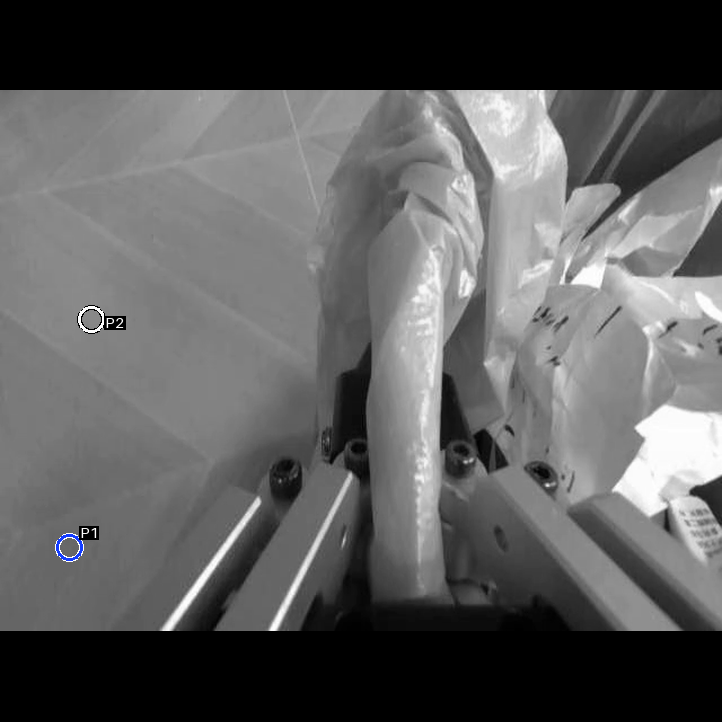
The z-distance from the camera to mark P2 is 48.0 cm.
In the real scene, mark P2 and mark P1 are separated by 21.7 cm, point to point.
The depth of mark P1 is 38.5 cm.
